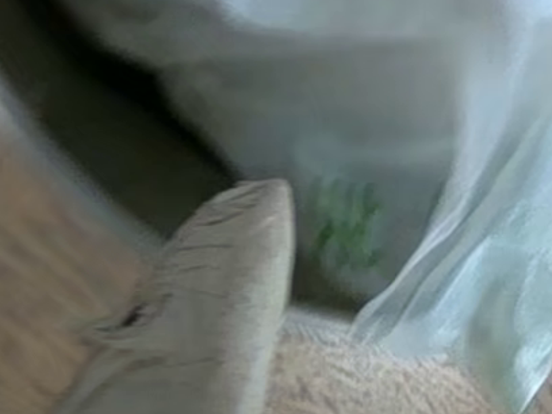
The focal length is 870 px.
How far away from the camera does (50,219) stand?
48.8 cm

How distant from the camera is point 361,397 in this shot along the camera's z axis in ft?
1.879

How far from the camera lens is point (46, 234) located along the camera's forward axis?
491 mm

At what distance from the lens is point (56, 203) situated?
48.5cm

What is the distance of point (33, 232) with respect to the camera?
488 millimetres

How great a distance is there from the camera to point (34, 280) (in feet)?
1.639
